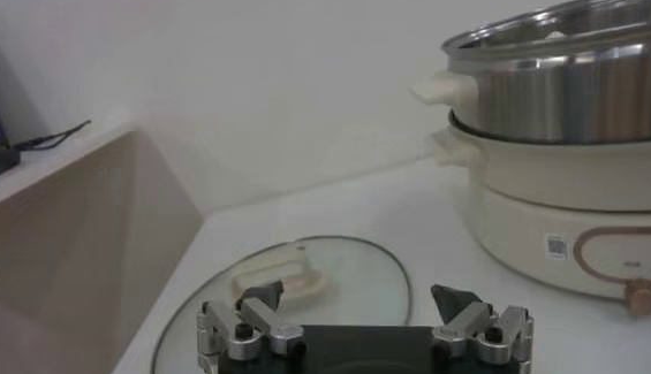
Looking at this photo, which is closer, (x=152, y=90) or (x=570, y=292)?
(x=570, y=292)

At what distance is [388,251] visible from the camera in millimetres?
460

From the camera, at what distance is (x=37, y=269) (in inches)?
31.55

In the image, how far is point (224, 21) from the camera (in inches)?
24.40

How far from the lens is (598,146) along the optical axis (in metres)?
0.245

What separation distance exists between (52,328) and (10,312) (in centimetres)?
8.7

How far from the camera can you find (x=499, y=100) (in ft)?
0.953

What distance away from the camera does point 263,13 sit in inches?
24.14

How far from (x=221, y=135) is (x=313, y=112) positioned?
0.561 feet

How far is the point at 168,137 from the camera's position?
0.695 m

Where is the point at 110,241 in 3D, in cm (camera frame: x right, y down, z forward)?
(-43.2, 10.9, 77.6)

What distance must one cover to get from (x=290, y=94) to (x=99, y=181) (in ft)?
1.309

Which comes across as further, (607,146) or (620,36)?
(607,146)

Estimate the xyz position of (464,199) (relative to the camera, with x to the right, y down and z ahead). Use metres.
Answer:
(0.197, 0.018, 0.524)

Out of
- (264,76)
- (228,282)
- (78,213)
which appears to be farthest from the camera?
(78,213)

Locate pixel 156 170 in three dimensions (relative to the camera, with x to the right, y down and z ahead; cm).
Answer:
(-31.4, -3.0, 71.9)

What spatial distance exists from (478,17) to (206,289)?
22.74 inches

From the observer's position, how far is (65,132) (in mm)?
670

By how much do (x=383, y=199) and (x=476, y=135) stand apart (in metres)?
0.277

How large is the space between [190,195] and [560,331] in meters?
0.637

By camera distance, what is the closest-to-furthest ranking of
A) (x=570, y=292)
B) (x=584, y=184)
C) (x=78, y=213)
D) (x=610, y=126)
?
(x=610, y=126), (x=584, y=184), (x=570, y=292), (x=78, y=213)

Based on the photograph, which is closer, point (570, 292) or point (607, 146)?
point (607, 146)

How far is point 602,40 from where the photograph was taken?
22.4 cm
